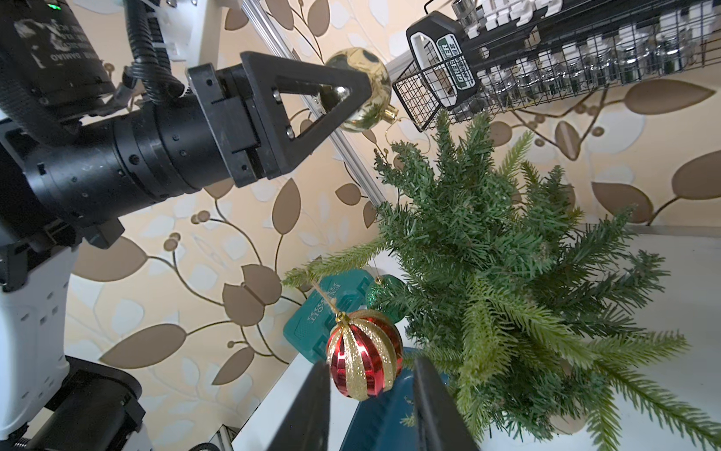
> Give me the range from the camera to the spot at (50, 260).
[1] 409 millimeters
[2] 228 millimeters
2
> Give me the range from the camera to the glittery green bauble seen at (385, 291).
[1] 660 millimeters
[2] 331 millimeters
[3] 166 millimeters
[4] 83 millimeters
2
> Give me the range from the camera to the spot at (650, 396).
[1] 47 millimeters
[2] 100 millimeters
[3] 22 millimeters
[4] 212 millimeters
4
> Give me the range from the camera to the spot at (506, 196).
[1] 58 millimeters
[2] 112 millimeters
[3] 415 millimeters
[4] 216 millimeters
4
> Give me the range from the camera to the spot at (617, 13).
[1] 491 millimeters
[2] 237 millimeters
2
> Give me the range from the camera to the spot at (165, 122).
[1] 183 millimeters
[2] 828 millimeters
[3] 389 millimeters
1
